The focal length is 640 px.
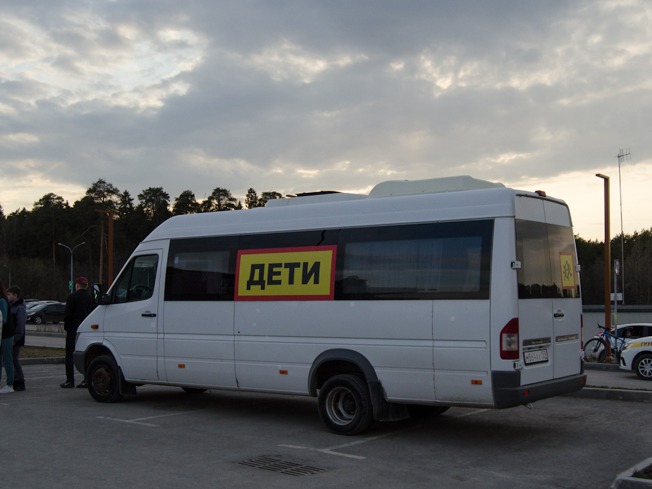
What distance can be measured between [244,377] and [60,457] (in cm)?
271

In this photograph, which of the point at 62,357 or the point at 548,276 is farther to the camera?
the point at 62,357

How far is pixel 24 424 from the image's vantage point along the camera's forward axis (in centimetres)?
857

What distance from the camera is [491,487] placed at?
18.6ft

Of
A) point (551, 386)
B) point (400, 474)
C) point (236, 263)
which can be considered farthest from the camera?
point (236, 263)

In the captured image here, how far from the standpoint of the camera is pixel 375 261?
7832mm

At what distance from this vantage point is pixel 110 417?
915 centimetres

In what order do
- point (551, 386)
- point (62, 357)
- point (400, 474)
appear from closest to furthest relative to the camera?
point (400, 474)
point (551, 386)
point (62, 357)

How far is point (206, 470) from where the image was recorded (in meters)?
6.21

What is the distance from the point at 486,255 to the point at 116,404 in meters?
6.67

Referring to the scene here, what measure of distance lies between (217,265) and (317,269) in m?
1.80

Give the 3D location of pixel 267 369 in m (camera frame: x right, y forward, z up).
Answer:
(-0.78, 8.59, -1.67)

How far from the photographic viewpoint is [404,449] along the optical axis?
23.6 ft

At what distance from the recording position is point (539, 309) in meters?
7.26

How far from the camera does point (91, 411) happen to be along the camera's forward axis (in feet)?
31.9

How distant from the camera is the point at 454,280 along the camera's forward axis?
720 cm

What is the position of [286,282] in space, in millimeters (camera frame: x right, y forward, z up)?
(-523, 8531, -502)

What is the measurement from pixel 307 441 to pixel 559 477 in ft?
9.63

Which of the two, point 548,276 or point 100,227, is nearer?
point 548,276

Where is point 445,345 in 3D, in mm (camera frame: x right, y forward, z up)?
(1320, 7102, -1117)

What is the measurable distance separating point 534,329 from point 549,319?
1.28 ft

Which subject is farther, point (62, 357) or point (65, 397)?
point (62, 357)

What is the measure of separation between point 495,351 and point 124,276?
625cm
